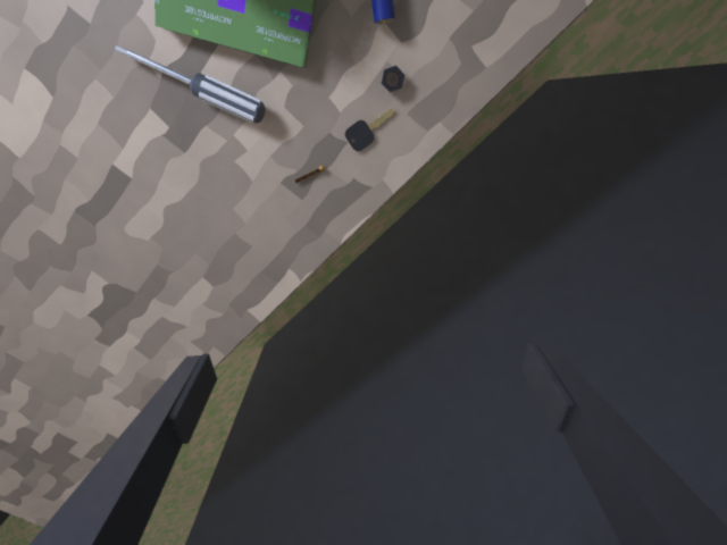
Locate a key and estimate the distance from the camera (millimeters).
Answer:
(365,132), 350 millimeters

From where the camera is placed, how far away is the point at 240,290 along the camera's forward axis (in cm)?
43.2

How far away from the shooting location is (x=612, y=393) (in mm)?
343

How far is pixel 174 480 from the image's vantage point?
184.7 cm

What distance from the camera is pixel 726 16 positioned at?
3.186ft

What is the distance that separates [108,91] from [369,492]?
0.561 meters

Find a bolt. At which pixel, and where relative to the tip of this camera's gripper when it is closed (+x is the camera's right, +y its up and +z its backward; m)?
(310,174), offset (-0.056, 0.127, -0.264)

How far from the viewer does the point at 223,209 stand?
387 millimetres

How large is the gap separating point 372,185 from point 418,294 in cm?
42.4

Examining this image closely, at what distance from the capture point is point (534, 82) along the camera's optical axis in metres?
1.040

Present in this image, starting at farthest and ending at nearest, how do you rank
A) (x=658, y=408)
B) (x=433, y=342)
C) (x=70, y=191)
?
(x=433, y=342) → (x=70, y=191) → (x=658, y=408)

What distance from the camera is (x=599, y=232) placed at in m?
0.494

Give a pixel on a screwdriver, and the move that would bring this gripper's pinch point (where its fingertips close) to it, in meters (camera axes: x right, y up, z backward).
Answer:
[210,90], offset (-0.138, 0.188, -0.215)

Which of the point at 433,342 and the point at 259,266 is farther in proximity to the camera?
the point at 433,342

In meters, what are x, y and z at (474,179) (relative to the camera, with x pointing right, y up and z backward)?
(0.298, 0.249, -0.951)

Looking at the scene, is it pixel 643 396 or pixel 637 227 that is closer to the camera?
pixel 643 396

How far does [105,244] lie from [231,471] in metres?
0.706

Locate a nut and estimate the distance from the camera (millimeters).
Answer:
(400, 78), 323 millimeters

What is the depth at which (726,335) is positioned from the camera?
0.306 metres

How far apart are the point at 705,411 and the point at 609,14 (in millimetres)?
1139

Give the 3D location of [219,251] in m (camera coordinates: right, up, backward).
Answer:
(-0.166, 0.024, -0.409)
